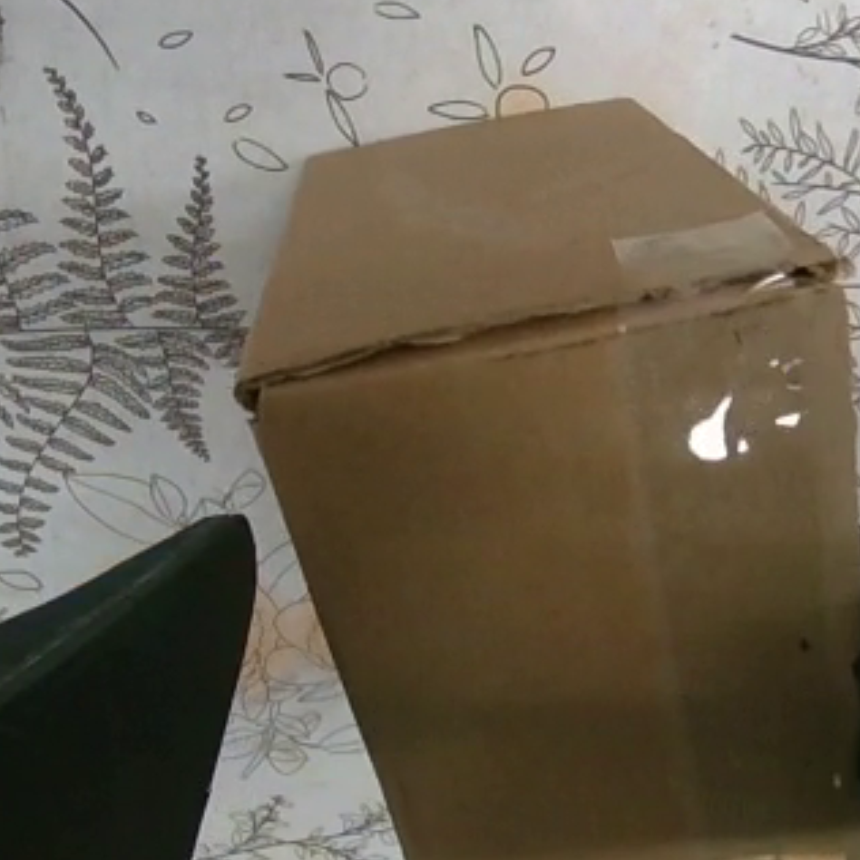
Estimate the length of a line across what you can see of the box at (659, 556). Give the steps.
True span: about 5.9 cm
Edge pixels: (323, 624), (857, 517)
Apparent span = sqrt((857 - 323)^2 + (624 - 517)^2) = 545 px
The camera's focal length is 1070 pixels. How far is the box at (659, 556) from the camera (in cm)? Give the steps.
Distance from the camera = focal length * true span / apparent span = 1070 * 5.9 / 545 = 11.6 cm
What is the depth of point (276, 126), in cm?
19.0
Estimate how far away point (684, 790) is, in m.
0.13
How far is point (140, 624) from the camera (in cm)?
11.0
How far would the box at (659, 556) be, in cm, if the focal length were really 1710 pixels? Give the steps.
Distance from the camera = focal length * true span / apparent span = 1710 * 5.9 / 545 = 18.5 cm
